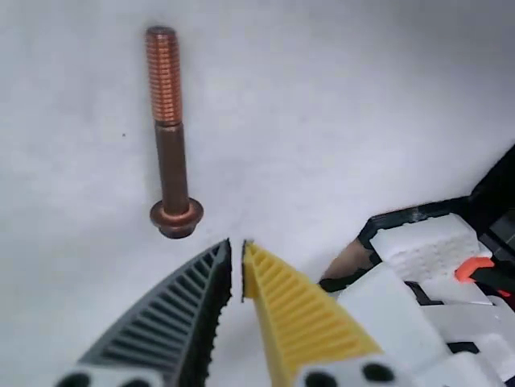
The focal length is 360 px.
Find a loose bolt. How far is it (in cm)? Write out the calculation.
Location: (170, 137)
Endpoints: (171, 28), (177, 238)
Apparent size = sqrt((177 - 171)^2 + (238 - 28)^2) = 210 px
Physical size ≈ 8.0 cm
Depth = focal length * physical size / apparent size = 360 * 8.0 / 210 = 13.7 cm
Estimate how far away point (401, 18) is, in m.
0.14
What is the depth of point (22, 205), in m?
0.14
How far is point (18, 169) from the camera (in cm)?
13.2
